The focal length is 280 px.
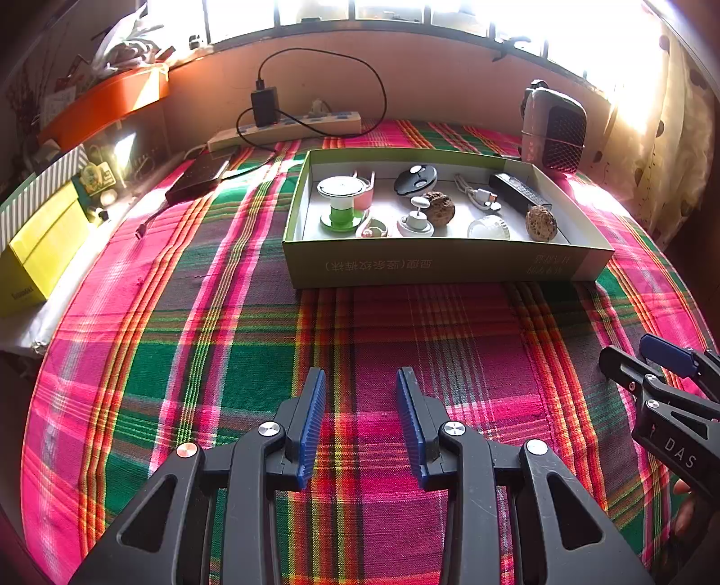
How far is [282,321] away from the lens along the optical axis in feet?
0.497

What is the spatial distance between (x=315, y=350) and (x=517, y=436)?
111 mm

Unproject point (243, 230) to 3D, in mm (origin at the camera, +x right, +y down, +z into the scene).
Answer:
(-98, -63, 212)

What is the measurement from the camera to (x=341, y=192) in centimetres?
17.5

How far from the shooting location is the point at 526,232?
8.07 inches

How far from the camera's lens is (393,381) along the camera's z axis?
0.422ft

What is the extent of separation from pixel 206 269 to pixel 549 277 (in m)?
0.251

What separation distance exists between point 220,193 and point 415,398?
0.285 metres

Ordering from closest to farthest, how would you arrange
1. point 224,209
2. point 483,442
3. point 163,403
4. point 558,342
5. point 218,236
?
point 483,442 < point 163,403 < point 558,342 < point 218,236 < point 224,209

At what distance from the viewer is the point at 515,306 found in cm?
15.6

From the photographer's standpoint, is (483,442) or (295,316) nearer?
(483,442)

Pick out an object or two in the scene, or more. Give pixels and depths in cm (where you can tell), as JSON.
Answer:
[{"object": "shallow green box", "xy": [444, 263], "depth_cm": 15.2}, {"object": "cable", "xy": [478, 195]}, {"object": "green spool", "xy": [340, 202], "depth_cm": 17.9}, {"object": "power strip", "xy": [288, 128], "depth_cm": 35.8}]

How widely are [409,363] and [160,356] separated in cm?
14.6

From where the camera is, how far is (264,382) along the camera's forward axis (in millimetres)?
128

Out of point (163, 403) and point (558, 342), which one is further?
point (558, 342)

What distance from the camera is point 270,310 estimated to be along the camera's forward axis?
0.156m

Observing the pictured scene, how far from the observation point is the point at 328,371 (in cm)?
13.3

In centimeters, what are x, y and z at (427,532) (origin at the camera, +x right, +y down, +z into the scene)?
(2.8, 9.3, 8.3)
